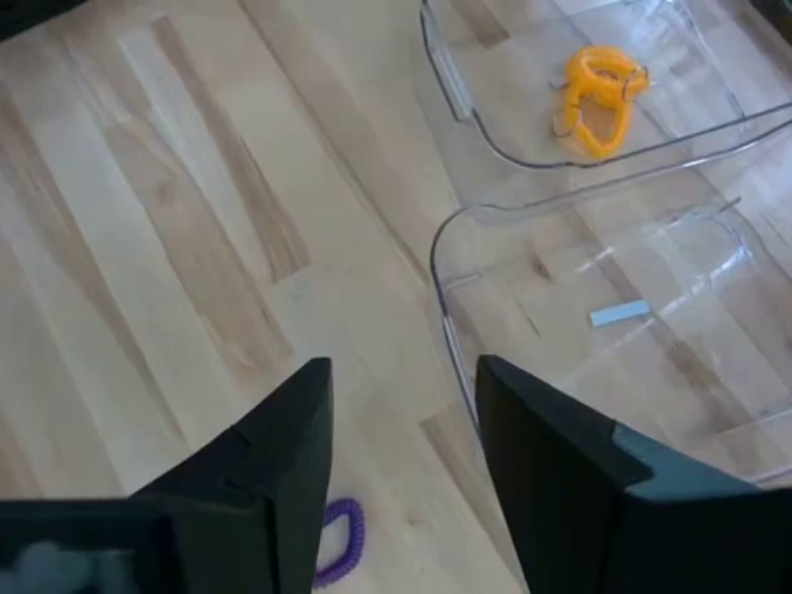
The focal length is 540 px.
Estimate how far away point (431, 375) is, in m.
0.352
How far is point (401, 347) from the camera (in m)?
0.356
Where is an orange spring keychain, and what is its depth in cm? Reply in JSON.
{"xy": [606, 75], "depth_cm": 39.2}
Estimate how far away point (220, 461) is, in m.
0.066
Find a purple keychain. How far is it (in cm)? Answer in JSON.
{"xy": [345, 505], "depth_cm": 32.7}
